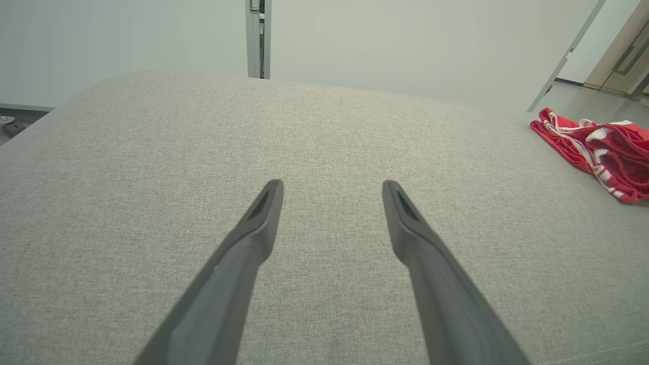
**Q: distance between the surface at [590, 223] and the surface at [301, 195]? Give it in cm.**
32.6 centimetres

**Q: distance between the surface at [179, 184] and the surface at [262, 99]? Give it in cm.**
18.5 centimetres

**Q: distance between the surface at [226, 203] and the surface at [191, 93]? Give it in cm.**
22.0 centimetres

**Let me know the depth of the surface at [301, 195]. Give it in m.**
0.228 metres

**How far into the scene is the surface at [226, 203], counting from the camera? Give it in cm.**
21.2 centimetres

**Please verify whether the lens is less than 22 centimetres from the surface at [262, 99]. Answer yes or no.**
no

